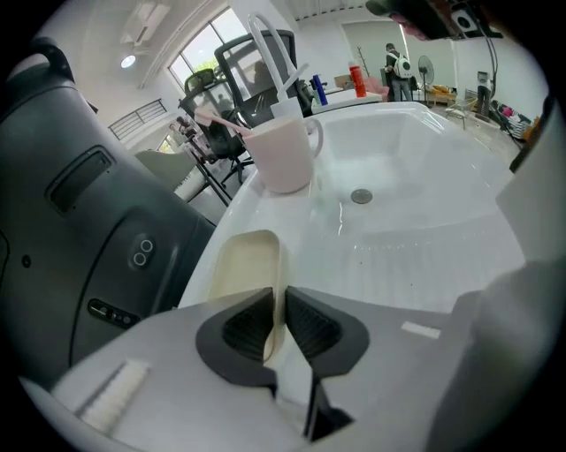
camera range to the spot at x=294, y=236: 5.5 inches.
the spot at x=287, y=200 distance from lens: 6.9 inches.
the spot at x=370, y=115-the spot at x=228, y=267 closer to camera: The spot at x=228, y=267.
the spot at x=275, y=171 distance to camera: 6.3 inches.
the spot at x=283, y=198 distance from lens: 7.1 inches.
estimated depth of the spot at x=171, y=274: 7.8 inches.
